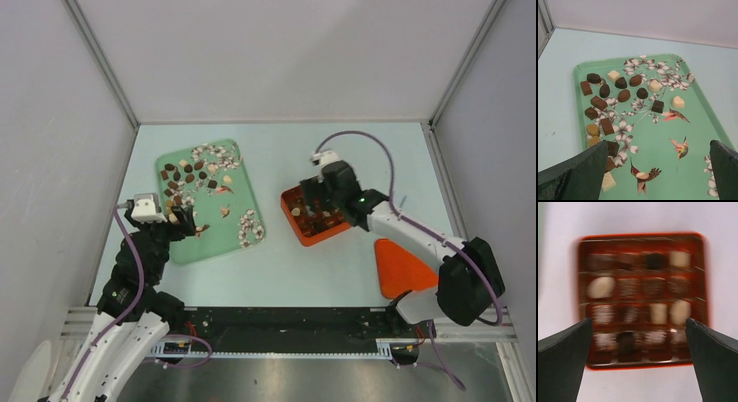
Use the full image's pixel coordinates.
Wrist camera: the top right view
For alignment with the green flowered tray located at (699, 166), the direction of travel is right.
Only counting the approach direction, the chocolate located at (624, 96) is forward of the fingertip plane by 26.4 centimeters.
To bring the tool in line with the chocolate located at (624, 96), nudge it left.
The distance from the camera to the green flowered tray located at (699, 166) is 40.1 centimeters.
